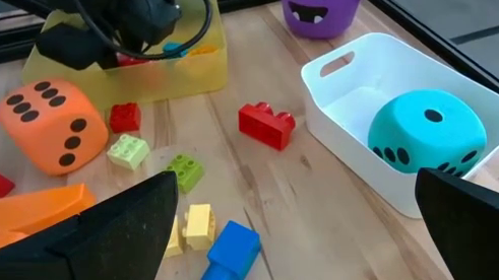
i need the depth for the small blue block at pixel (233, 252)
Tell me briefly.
Depth: 28.1 centimeters.
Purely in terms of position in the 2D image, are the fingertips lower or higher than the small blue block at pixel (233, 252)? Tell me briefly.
In the 2D image, the fingertips appear higher than the small blue block at pixel (233, 252).
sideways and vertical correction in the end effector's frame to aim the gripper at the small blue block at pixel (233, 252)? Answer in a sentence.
You'd move 4.6 centimeters left and 13.9 centimeters down.
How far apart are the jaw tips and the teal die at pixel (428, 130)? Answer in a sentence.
It's 22.4 centimeters.
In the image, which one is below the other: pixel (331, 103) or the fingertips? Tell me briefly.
The fingertips appear below pixel (331, 103) in the image.
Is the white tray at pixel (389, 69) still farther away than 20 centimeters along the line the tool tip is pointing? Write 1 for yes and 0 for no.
1
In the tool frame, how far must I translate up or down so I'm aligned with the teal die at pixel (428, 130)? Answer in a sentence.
The gripper should go 4.6 centimeters down.
